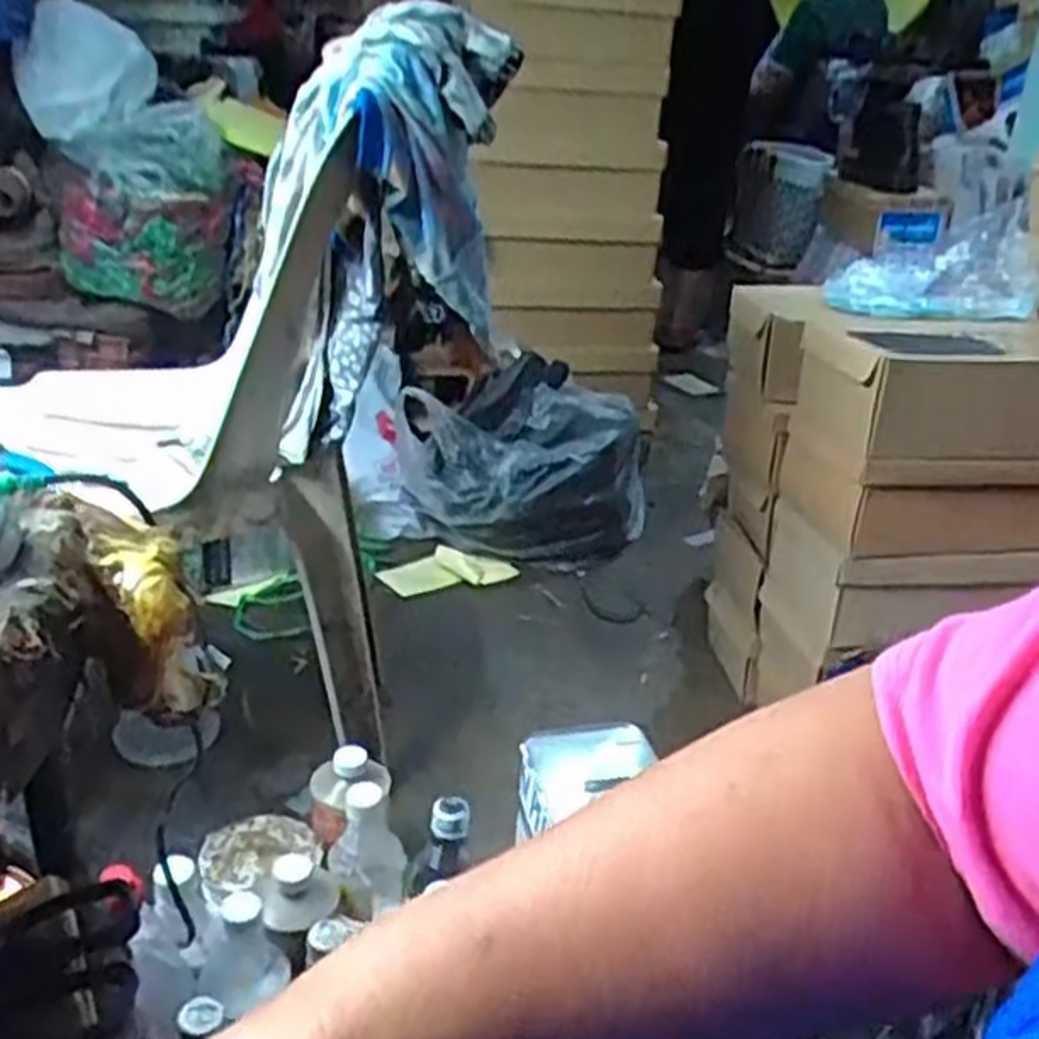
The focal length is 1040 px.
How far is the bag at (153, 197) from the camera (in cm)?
159.4
